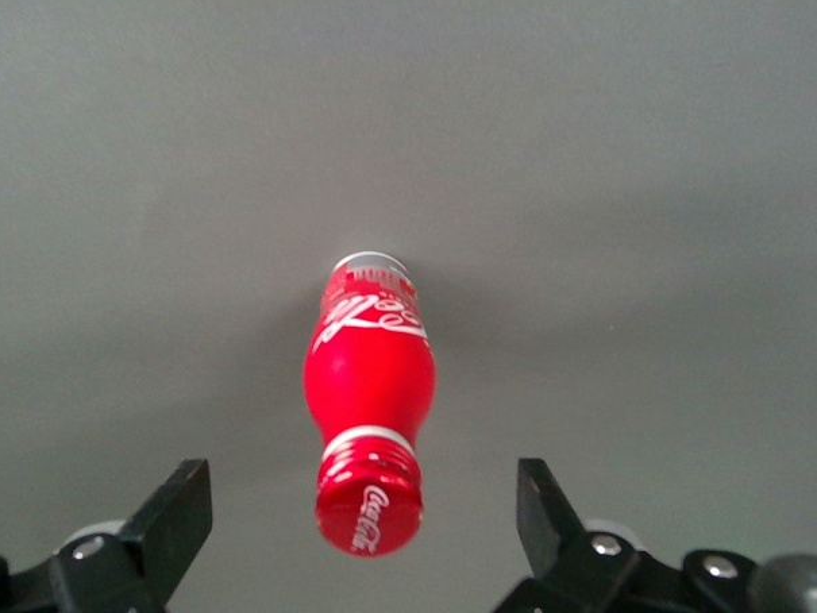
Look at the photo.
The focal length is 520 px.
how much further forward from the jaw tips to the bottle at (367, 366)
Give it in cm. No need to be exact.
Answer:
3 cm more.
